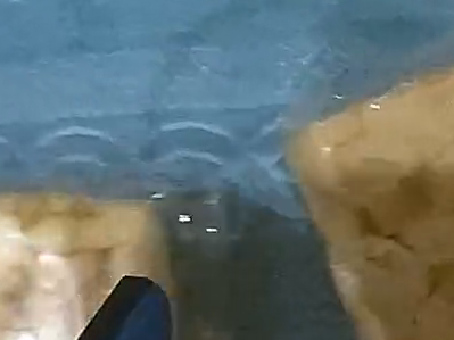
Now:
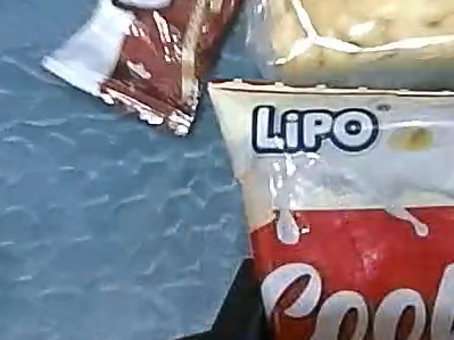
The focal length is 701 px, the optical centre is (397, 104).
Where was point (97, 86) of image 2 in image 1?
out of view
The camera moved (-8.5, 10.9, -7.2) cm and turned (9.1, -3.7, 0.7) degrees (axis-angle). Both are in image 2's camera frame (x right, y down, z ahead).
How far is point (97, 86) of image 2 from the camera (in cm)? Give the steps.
In image 1: out of view, so can't triangulate
Estimated depth ≈ 20.0 cm
